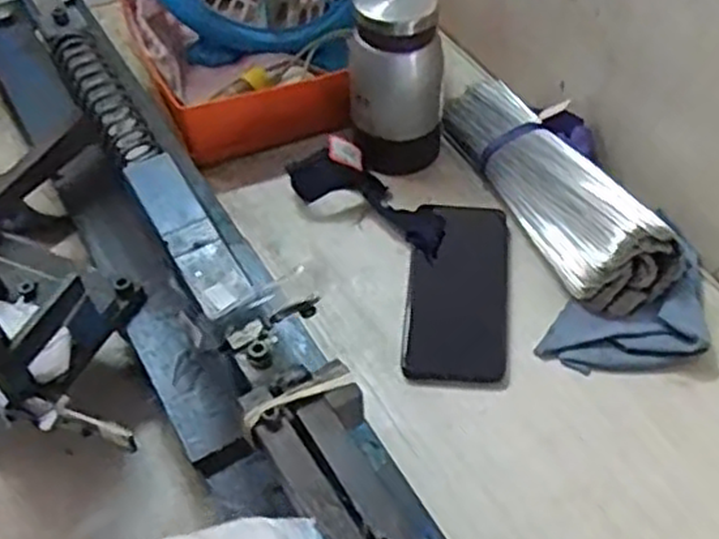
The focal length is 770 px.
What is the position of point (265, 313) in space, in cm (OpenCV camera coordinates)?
(-4.7, 2.3, 40.9)

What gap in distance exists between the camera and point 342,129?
2.362ft

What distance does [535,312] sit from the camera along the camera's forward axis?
589 millimetres

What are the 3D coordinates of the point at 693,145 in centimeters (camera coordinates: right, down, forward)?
(26.4, -9.8, 57.7)

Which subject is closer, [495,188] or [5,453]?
[5,453]

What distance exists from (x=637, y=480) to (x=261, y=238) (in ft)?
1.16

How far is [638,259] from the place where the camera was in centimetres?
56.4

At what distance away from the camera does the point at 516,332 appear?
22.73 inches

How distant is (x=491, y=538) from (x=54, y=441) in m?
0.29

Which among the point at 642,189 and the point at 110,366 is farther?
the point at 642,189

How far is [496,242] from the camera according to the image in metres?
0.63

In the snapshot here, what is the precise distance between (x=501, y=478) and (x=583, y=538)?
65 millimetres

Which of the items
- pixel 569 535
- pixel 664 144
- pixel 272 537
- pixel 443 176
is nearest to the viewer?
pixel 272 537

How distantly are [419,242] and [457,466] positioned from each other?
187mm

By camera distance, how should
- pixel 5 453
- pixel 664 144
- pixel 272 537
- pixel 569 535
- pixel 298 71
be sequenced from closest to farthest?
pixel 272 537 → pixel 569 535 → pixel 5 453 → pixel 664 144 → pixel 298 71

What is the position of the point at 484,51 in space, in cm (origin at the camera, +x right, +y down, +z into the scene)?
(12.0, -21.0, 72.6)

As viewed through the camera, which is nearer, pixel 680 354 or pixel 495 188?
pixel 680 354

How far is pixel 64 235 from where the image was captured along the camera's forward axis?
0.66 metres

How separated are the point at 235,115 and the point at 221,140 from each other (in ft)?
0.10

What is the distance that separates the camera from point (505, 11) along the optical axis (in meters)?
0.69

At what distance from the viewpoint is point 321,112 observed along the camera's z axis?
2.286 feet

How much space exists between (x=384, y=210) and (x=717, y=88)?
0.930 ft

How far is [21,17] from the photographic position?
801 millimetres
